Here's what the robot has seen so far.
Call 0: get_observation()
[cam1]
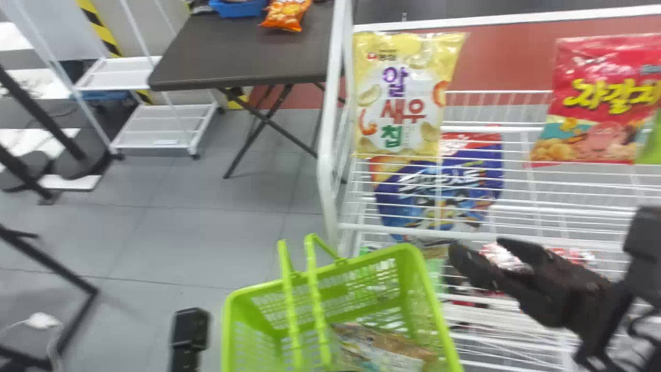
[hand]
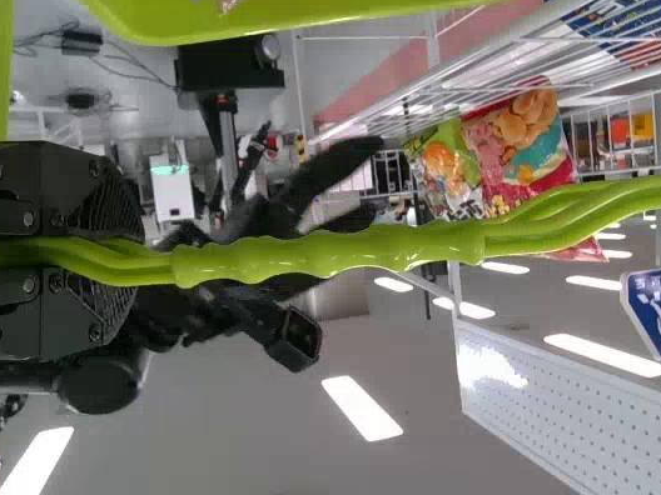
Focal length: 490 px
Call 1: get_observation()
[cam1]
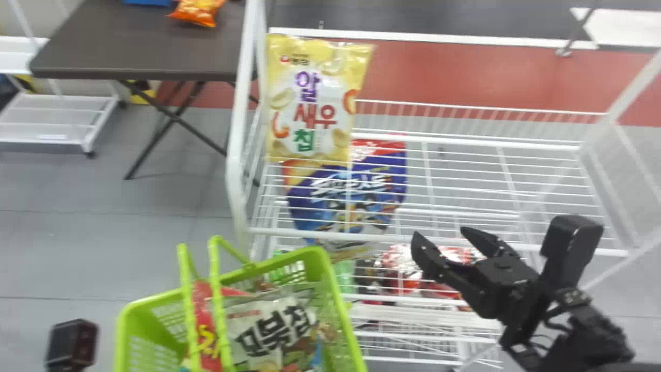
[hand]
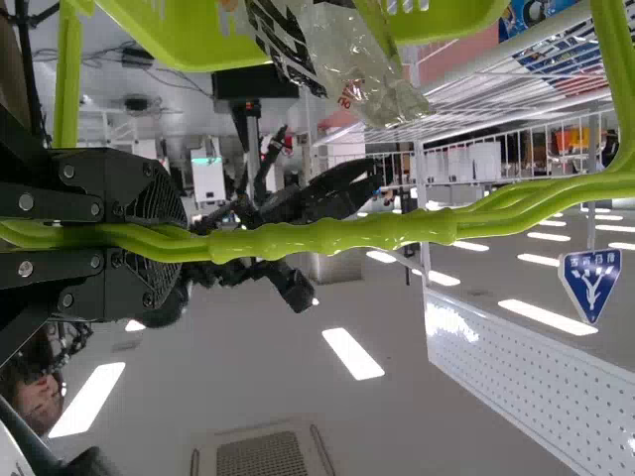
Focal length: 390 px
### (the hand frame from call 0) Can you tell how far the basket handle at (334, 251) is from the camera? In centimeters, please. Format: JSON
{"answer_cm": 15.3}

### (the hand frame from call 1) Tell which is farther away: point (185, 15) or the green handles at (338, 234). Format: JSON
{"answer": "point (185, 15)"}

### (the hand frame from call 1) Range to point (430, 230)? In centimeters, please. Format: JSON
{"answer_cm": 14.8}

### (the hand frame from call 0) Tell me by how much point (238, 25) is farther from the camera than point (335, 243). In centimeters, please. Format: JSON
{"answer_cm": 18.0}

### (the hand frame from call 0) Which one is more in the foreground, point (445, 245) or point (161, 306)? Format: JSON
{"answer": "point (445, 245)"}

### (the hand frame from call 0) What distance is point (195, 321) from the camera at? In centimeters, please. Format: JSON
{"answer_cm": 39.9}

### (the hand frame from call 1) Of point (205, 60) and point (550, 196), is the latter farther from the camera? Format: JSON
{"answer": false}

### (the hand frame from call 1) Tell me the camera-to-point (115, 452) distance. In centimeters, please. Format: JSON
{"answer_cm": 260.1}

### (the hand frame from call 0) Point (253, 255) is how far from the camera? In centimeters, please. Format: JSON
{"answer_cm": 15.4}

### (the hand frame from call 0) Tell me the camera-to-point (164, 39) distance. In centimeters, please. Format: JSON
{"answer_cm": 32.9}

